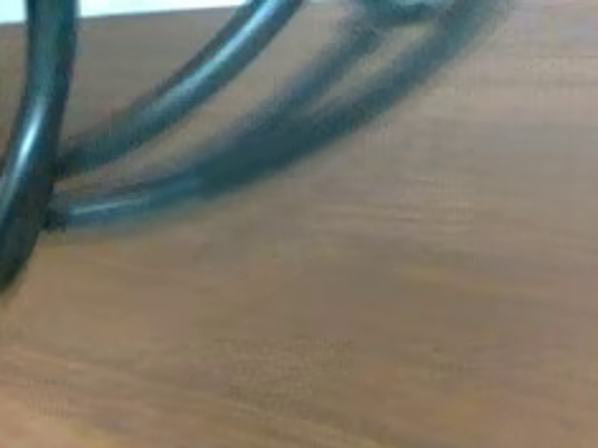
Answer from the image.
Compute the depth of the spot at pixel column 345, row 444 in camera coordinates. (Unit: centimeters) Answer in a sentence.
In camera coordinates, the spot at pixel column 345, row 444 has a depth of 42.0 centimeters.
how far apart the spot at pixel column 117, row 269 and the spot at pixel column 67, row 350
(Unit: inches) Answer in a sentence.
Measured point to point, the spot at pixel column 117, row 269 and the spot at pixel column 67, row 350 are 2.8 inches apart.
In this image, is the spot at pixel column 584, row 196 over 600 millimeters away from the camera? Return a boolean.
false
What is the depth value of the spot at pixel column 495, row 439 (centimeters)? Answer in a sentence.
The spot at pixel column 495, row 439 is at a depth of 40.0 centimeters.
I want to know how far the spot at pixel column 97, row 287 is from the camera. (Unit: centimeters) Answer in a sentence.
From the viewpoint of this photo, the spot at pixel column 97, row 287 is 56.2 centimeters away.
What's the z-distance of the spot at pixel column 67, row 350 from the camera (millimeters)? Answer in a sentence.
The camera is separated from the spot at pixel column 67, row 350 by 528 millimeters.
